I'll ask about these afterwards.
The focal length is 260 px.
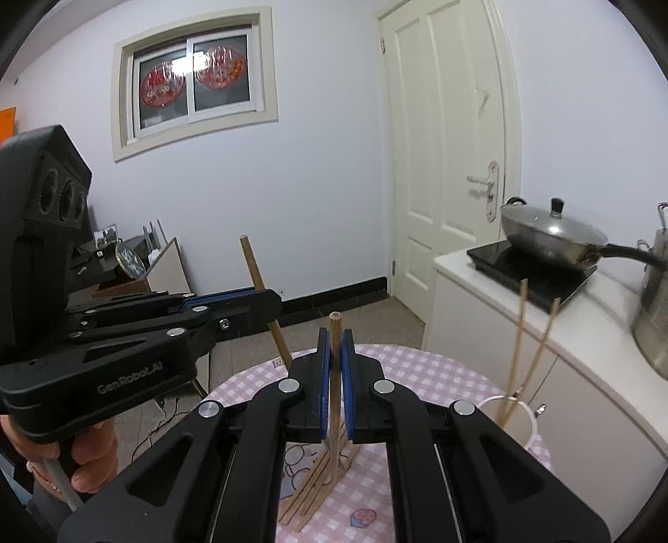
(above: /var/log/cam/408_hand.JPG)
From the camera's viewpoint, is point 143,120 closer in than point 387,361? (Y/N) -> N
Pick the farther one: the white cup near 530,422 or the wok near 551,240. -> the wok
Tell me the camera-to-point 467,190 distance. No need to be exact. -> roughly 40 inches
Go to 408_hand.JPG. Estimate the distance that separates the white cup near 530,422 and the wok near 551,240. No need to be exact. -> roughly 15 inches
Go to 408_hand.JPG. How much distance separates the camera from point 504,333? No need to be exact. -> roughly 17 inches
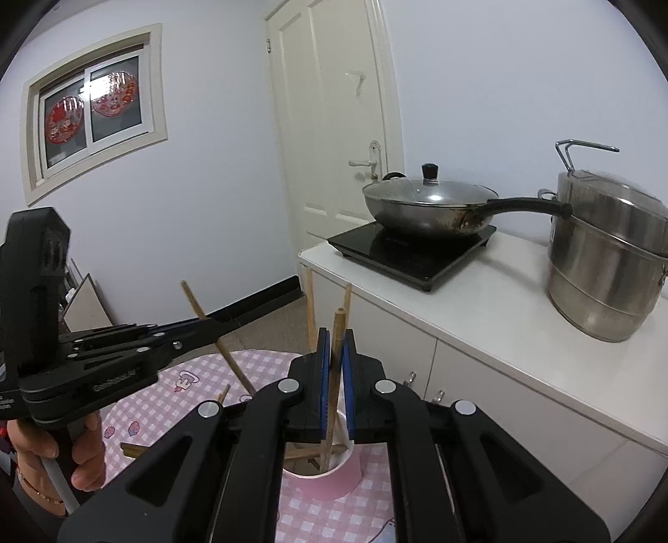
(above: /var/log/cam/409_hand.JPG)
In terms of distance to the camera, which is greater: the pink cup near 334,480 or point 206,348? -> point 206,348
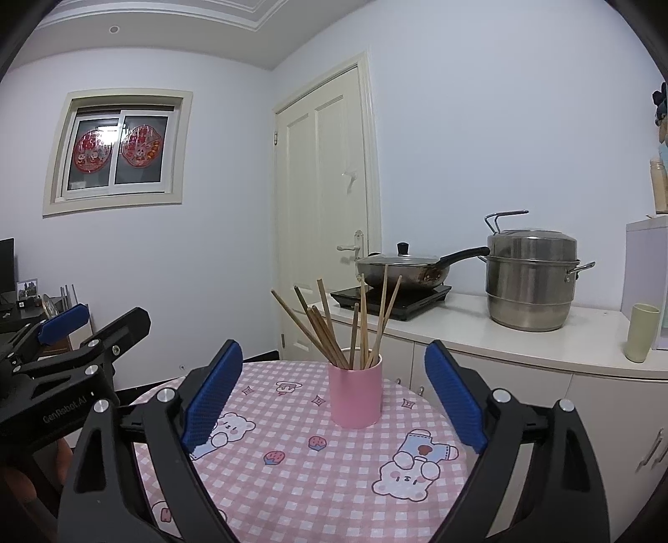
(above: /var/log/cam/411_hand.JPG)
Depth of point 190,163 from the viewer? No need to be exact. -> roughly 57 inches
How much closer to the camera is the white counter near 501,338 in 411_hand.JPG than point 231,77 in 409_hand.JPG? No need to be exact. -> 27 inches
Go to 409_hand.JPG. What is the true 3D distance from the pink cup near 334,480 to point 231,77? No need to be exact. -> roughly 72 inches
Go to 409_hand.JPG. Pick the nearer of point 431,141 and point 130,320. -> point 431,141
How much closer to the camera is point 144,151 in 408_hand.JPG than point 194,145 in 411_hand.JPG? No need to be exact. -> 14 inches
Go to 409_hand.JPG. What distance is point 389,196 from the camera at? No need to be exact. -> roughly 21 inches
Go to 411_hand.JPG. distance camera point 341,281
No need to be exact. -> roughly 56 inches
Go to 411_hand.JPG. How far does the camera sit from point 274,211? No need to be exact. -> roughly 73 inches
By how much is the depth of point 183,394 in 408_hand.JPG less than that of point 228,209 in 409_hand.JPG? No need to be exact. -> 14 inches
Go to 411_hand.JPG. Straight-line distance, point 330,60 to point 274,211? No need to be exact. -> roughly 47 inches
